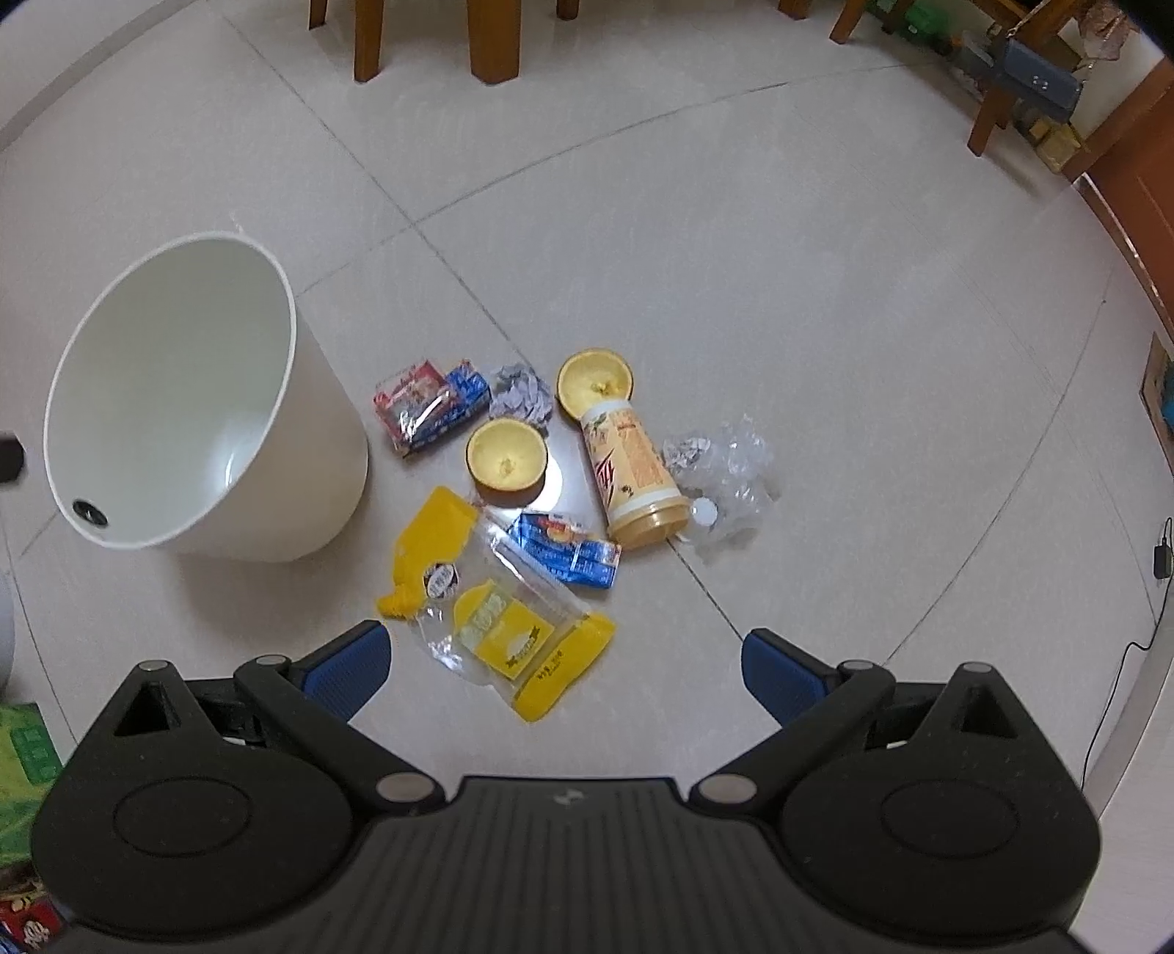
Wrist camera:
1. Tell me if the white bin @ 202,425 is up or down from the yellow pouch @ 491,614 in this photo.
Up
2. Would the white bin @ 202,425 need to be nudged right or left to be horizontally centred in the image?
Right
3. Which side of the image would the white bin @ 202,425 move toward on its way to the yellow pouch, the left or the right?
Right
